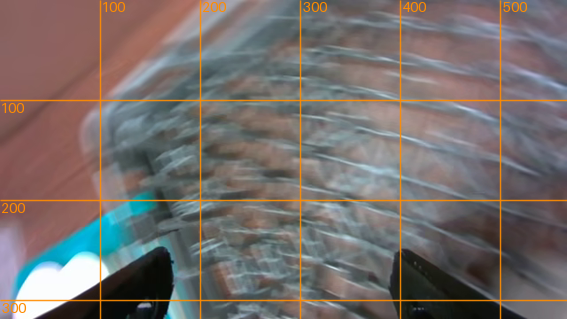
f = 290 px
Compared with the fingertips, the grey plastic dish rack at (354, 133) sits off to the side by 0.078 meters to the right.
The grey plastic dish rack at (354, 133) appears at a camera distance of 0.310 meters.
